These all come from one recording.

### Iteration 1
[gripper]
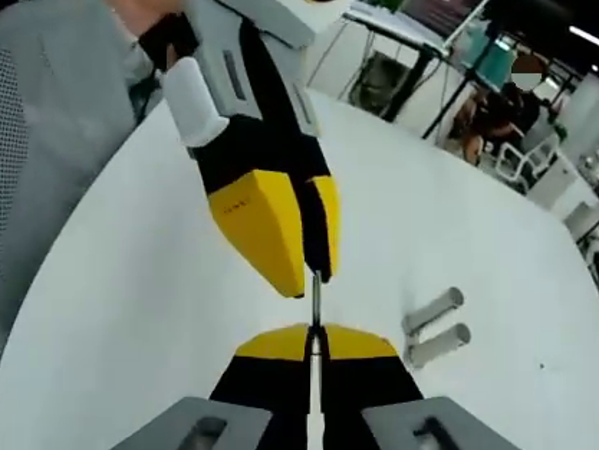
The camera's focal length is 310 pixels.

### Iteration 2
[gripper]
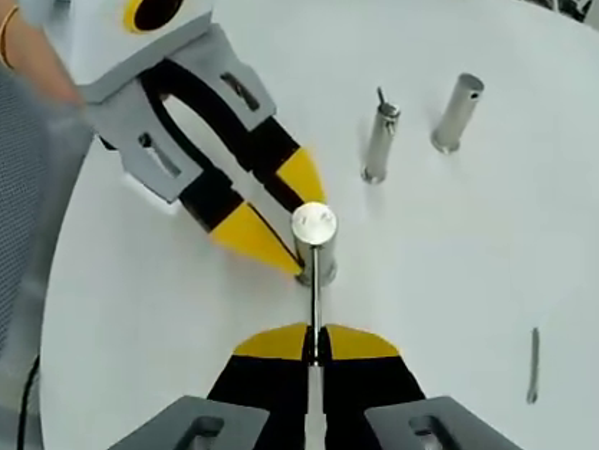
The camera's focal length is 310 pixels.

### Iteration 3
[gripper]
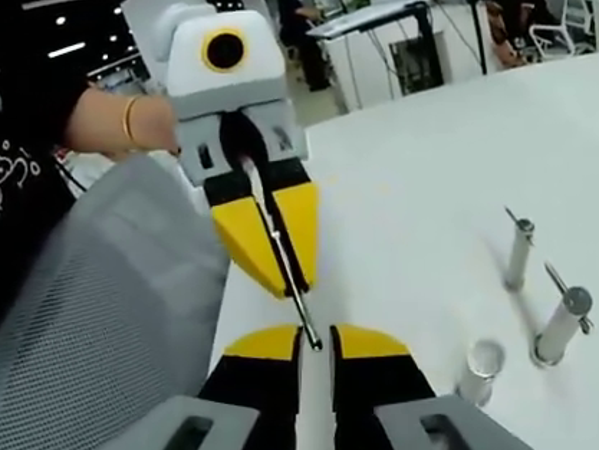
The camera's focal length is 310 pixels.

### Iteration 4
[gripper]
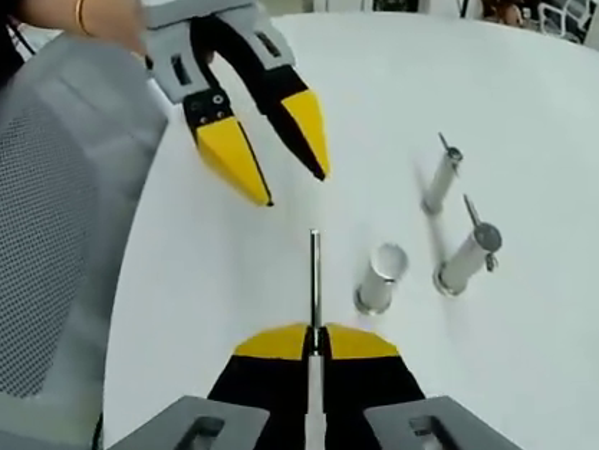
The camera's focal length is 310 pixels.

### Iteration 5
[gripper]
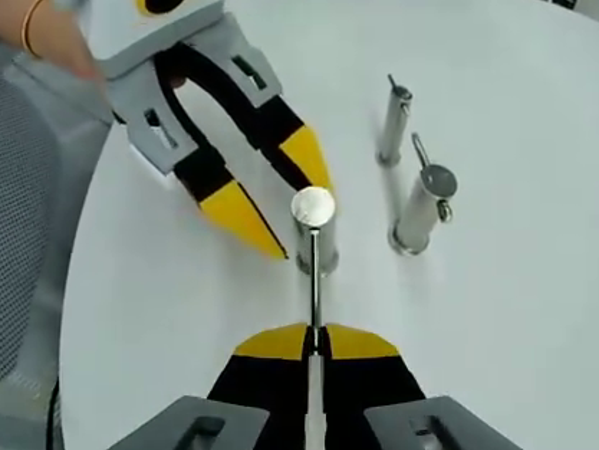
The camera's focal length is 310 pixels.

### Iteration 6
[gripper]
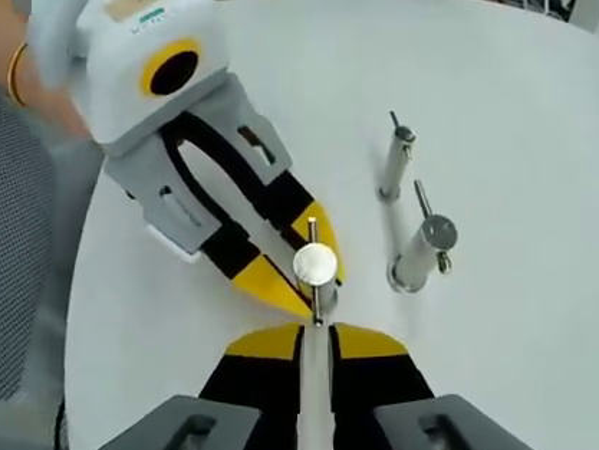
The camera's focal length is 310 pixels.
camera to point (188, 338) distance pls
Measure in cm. About 18.0 cm.
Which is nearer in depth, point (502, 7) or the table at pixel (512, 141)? The table at pixel (512, 141).
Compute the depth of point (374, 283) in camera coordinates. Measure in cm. About 19.1 cm.
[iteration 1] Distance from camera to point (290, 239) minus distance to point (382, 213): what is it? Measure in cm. About -26.1 cm.
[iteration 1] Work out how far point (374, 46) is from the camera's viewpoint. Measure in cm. About 167.9 cm.
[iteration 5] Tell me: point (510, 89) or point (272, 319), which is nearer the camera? Point (272, 319).
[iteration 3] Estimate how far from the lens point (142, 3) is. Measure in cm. About 302.8 cm.
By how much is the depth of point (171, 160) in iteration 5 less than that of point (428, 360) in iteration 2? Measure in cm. 2.5 cm.
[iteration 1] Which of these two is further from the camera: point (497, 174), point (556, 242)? Point (497, 174).
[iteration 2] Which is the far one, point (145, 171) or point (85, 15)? Point (145, 171).
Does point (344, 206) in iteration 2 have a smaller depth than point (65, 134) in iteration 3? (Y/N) Y.
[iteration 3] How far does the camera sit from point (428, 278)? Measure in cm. About 23.6 cm.
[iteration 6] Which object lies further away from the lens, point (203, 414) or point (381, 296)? Point (381, 296).
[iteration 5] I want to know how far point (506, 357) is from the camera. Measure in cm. About 14.5 cm.
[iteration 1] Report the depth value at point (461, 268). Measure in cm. About 37.0 cm.
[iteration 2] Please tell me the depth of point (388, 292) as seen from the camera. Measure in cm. About 17.7 cm.
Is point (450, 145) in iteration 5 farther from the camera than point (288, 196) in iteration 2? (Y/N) Y.
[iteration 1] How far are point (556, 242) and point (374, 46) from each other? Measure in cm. About 162.1 cm.
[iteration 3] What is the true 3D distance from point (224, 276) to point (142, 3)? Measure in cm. About 462.9 cm.
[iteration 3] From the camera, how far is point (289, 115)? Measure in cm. About 18.5 cm.
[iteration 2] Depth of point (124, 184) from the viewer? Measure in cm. About 22.1 cm.
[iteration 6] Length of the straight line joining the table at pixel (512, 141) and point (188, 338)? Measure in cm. About 32.6 cm.
